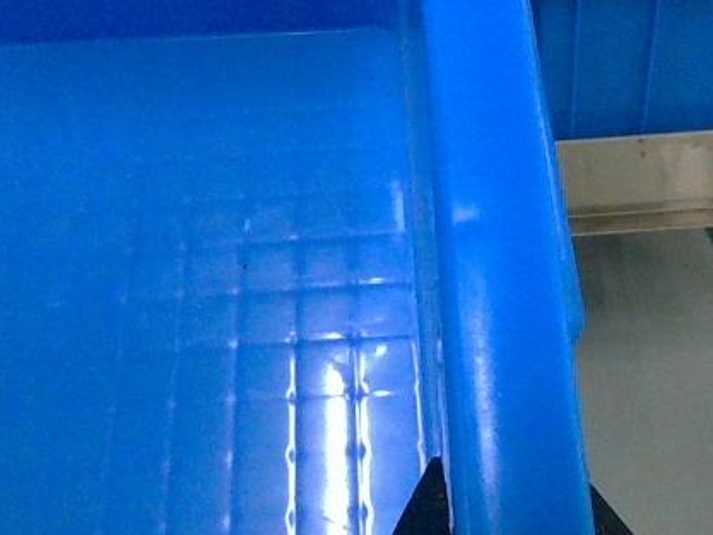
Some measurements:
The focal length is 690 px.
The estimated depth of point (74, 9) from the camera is 0.312 meters.
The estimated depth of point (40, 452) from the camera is 0.242 meters.
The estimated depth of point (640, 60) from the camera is 0.599 meters.
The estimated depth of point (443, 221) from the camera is 0.090 meters.
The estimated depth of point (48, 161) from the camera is 0.303 meters.
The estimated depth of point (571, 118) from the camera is 0.641 meters.
